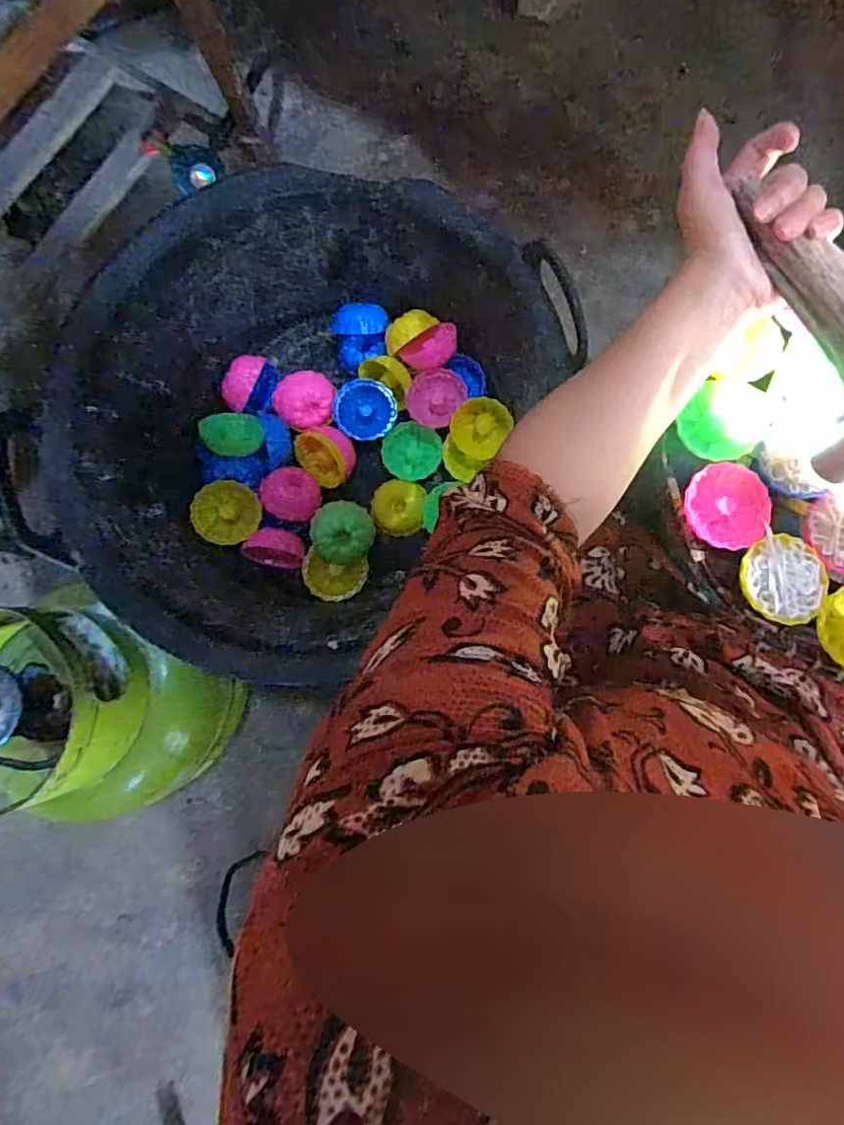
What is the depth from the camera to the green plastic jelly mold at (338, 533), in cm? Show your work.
Opposite edges: (308, 533), (376, 533)
Real size across the view: about 6.5 cm
Size in the image = 376 - 308 = 68 px
Focal length: about 580 px
Depth = focal length * real size / size in the image = 580 * 6.5 / 68 = 55.4 cm
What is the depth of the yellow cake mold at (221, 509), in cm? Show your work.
Opposite edges: (189, 513), (262, 513)
Real size across the view: about 7.2 cm
Size in the image = 262 - 189 = 73 px
Depth = focal length * real size / size in the image = 580 * 7.2 / 73 = 57.2 cm
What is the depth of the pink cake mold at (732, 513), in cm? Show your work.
Opposite edges: (727, 462), (727, 551)
Real size across the view: about 6.5 cm
Size in the image = 551 - 462 = 89 px
Depth = focal length * real size / size in the image = 580 * 6.5 / 89 = 42.4 cm
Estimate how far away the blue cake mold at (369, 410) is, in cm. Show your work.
Opposite edges: (332, 410), (398, 410)
Real size across the view: about 6.8 cm
Size in the image = 398 - 332 = 66 px
Depth = focal length * real size / size in the image = 580 * 6.8 / 66 = 59.8 cm
